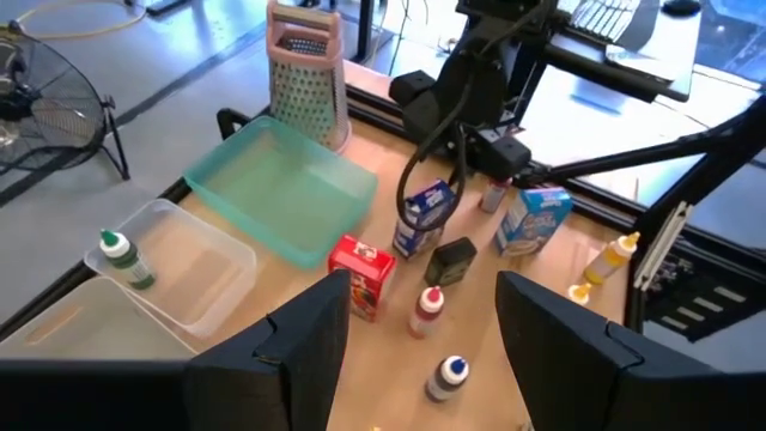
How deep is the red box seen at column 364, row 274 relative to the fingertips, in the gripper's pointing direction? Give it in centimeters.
31.0
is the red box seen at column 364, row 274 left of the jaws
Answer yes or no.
Yes
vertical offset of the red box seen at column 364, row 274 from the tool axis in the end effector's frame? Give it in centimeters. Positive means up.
-16.1
